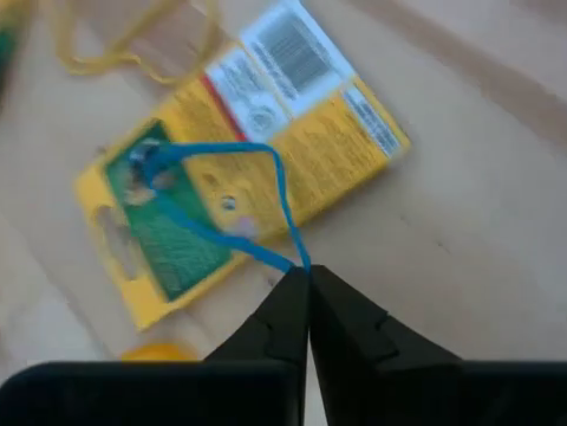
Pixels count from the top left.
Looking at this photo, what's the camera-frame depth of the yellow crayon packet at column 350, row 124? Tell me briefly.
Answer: About 4.7 in from the camera.
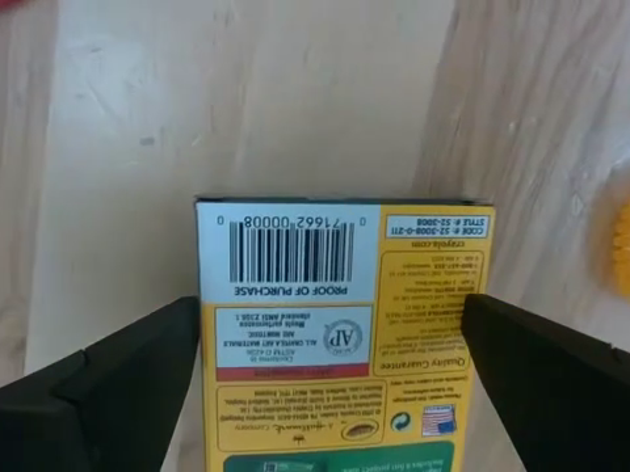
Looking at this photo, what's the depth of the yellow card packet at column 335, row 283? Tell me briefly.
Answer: About 3.8 in from the camera.
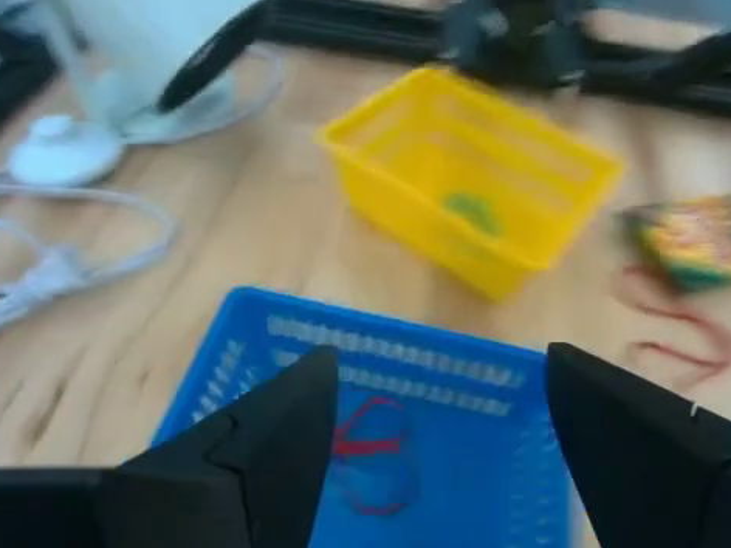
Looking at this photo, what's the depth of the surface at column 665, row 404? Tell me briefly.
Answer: About 2.8 in from the camera.
